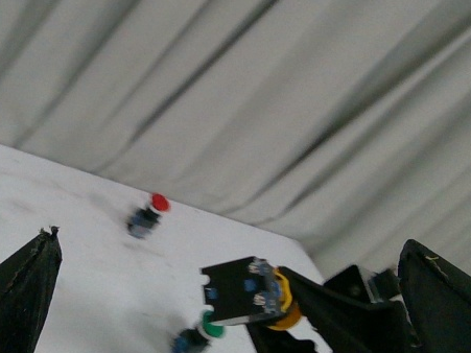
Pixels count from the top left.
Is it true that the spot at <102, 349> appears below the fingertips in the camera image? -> yes
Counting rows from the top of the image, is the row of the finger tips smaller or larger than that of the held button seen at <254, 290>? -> smaller
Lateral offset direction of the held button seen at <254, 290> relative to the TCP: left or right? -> right
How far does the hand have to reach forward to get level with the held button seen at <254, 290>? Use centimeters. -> 9 cm
